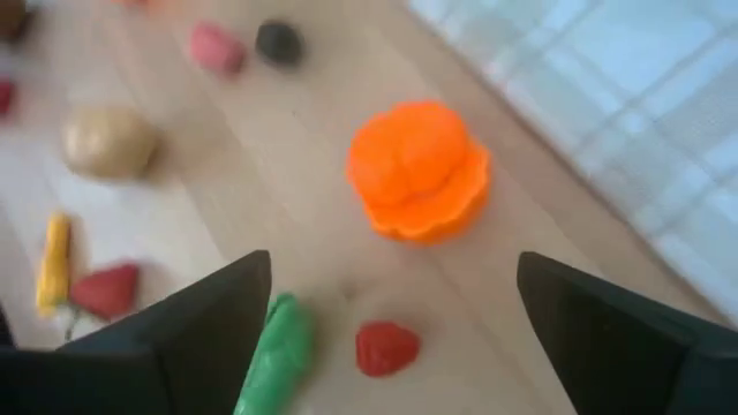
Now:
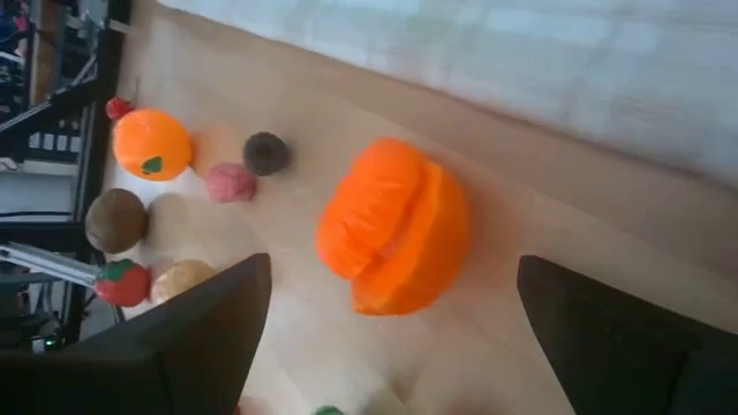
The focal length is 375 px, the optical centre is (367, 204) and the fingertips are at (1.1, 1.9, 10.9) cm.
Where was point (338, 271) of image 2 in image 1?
[363, 192]
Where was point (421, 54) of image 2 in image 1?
[491, 47]
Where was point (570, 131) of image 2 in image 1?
[573, 165]
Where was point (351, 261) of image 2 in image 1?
[394, 191]
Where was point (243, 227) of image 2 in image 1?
[206, 98]
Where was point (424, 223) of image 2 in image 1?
[467, 189]
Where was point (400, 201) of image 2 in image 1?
[448, 163]
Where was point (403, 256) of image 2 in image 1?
[435, 205]
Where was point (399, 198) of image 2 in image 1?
[448, 160]
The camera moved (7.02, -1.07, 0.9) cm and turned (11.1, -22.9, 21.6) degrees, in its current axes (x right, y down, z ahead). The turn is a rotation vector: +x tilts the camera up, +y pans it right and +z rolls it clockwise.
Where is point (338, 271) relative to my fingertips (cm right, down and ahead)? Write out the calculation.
Same point in image 1: (363, 192)
Lens distortion: small
Corrected for the turn = (363, 192) rotated by (-11.1, 22.9, -21.6) degrees = (528, 239)
Shift in x = 528 - 338 = 190 px
Pixels from centre = 528 - 367 = 161 px
Depth = (focal length * move right - pixels from centre * move ahead) / shift = (375 * 7.02 - 161 * 0.9) / 190 = (2632.5 - 144.9) / 190 = 2487.6 / 190 = 13.1 cm
Right of the camera = (x - centre x) * depth / focal length = (338 - 367) * 13.1 / 375 = -1.0 cm
Down from the camera = (y - centre y) * depth / focal length = (271 - 204) * 13.1 / 375 = 2.3 cm
Offset = (right, down, depth) - fingertips = (-1.0, 2.3, 13.1) - (1.1, 1.9, 10.9) = (-2.1, 0.4, 2.2) cm
Would closing now pinch that exact spot? no
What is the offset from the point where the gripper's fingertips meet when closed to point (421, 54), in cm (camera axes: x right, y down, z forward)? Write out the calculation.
Same point in image 1: (491, 47)
Lens distortion: small
Corrected for the turn = (491, 47) rotated by (-11.1, 22.9, -21.6) degrees = (602, 36)
Shift in x = 602 - 421 = 181 px
Pixels from centre = 602 - 367 = 235 px
Depth = (focal length * move right - pixels from centre * move ahead) / shift = (375 * 7.02 - 235 * 0.9) / 181 = (2632.5 - 211.5) / 181 = 2421 / 181 = 13.4 cm
Right of the camera = (x - centre x) * depth / focal length = (421 - 367) * 13.4 / 375 = 1.9 cm
Down from the camera = (y - centre y) * depth / focal length = (54 - 204) * 13.4 / 375 = -5.4 cm
Offset = (right, down, depth) - fingertips = (1.9, -5.4, 13.4) - (1.1, 1.9, 10.9) = (0.8, -7.3, 2.5) cm
Would closing now pinch that exact spot? no
